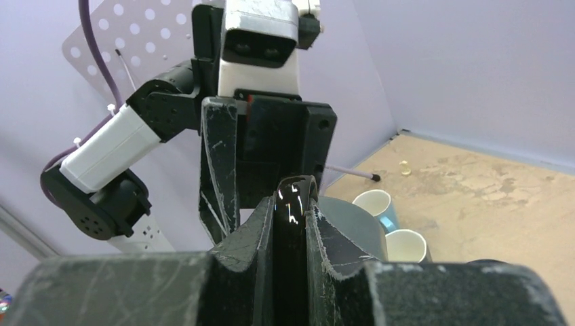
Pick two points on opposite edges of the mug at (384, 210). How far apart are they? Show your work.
Real size ~ 9.2 cm
Opposite edges: (363, 192), (398, 222)
Apparent size = sqrt((398 - 363)**2 + (222 - 192)**2) = 46 px
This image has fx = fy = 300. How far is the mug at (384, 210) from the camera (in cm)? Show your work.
Distance from the camera = focal length * real size / apparent size = 300 * 9.2 / 46 = 60.0 cm
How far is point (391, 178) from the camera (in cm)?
80.4
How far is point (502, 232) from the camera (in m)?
0.532
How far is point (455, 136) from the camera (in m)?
0.816
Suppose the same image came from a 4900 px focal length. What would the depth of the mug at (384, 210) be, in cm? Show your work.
Distance from the camera = focal length * real size / apparent size = 4900 * 9.2 / 46 = 980.0 cm
